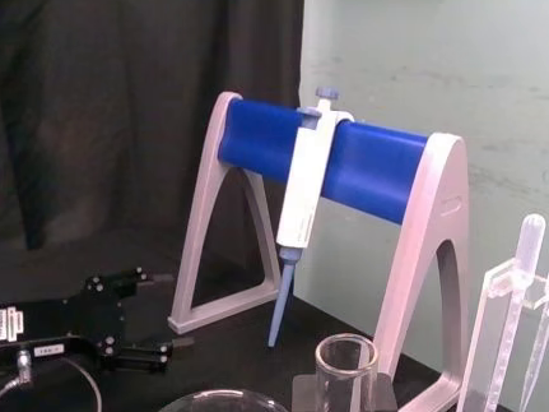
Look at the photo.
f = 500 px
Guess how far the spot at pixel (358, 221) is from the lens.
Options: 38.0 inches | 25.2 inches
38.0 inches
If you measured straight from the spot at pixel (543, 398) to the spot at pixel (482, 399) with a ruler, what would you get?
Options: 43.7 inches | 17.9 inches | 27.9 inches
17.9 inches
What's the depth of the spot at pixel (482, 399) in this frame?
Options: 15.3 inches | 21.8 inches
15.3 inches
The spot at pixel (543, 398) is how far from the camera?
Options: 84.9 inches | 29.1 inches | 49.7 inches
29.1 inches
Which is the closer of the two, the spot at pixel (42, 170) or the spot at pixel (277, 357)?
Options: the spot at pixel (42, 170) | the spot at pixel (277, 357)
the spot at pixel (277, 357)
